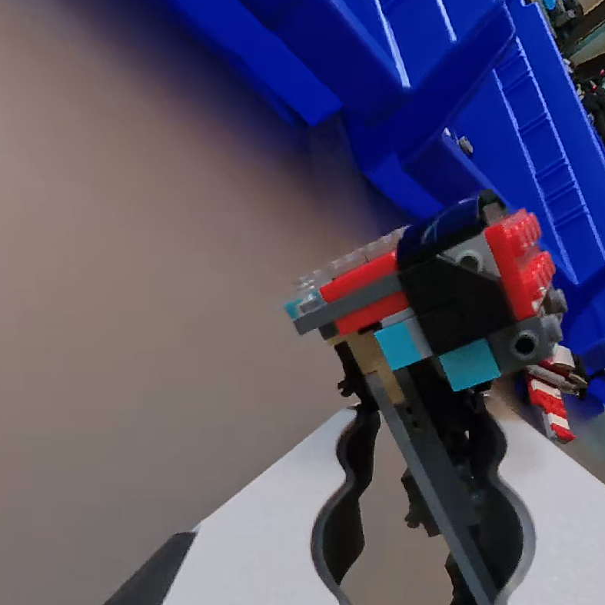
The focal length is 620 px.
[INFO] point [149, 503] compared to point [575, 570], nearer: Point [575, 570].
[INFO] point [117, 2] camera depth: 26.4 centimeters.
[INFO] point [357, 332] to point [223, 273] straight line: 11.0 centimeters.
